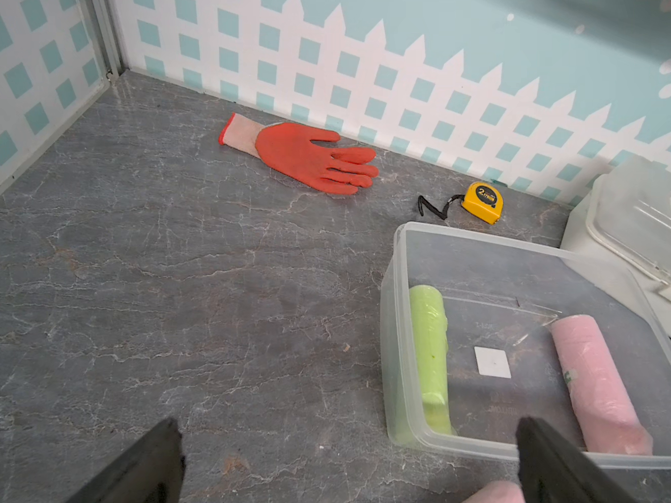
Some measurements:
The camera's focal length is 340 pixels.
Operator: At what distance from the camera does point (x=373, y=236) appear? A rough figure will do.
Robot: 46cm
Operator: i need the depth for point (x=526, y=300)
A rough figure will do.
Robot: 45cm
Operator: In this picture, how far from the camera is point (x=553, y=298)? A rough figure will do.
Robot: 44cm
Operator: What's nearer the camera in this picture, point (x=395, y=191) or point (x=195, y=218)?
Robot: Point (x=195, y=218)
